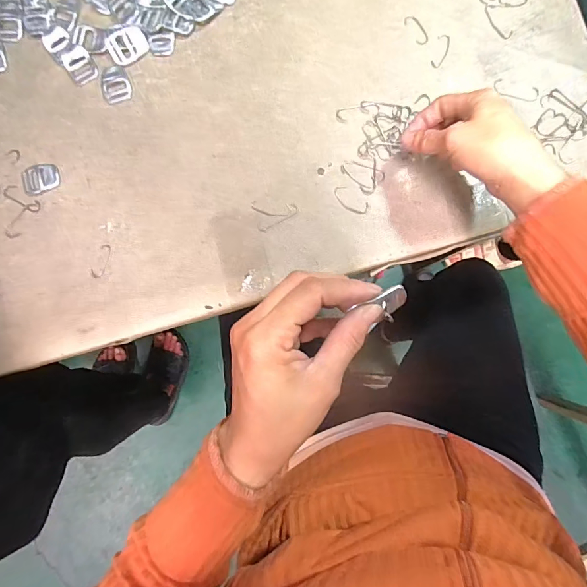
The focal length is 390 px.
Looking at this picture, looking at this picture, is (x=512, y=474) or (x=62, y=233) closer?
(x=512, y=474)

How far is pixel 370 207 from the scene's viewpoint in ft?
1.243

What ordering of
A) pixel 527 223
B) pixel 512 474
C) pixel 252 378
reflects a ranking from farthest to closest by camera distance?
pixel 512 474, pixel 527 223, pixel 252 378

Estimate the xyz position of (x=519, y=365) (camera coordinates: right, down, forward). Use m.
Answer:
(0.296, 0.094, 0.502)

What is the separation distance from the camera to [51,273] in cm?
39.8

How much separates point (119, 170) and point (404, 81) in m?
0.306

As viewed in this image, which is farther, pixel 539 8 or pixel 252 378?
pixel 539 8

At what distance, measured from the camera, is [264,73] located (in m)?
0.395

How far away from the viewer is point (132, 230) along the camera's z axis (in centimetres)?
39.4

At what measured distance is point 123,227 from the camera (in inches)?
15.56

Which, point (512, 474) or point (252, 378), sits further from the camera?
point (512, 474)

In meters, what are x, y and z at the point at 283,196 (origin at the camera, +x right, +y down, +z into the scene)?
(-0.009, -0.098, 0.386)

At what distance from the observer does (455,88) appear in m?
0.384

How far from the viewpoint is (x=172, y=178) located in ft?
1.290

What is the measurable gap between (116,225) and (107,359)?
91.0 cm

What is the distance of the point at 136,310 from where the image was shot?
1.262ft

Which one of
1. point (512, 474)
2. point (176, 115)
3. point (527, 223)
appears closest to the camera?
point (527, 223)

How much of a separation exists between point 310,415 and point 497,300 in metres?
0.389

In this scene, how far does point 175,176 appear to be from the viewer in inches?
15.49

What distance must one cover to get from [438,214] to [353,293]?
209mm

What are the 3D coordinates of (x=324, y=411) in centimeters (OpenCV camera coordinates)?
(1.7, 6.7, 21.8)

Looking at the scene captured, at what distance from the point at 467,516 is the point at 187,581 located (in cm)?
18.2

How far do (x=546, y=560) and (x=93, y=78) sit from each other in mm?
571
